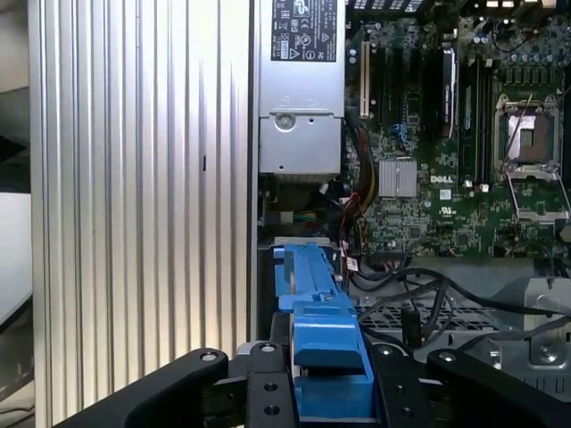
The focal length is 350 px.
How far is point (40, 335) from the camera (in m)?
0.471
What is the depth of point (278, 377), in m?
0.093
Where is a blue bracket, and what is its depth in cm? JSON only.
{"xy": [327, 345], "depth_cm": 10.3}
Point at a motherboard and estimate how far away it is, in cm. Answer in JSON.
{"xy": [476, 128], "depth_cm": 42.1}
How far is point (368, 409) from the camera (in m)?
0.098
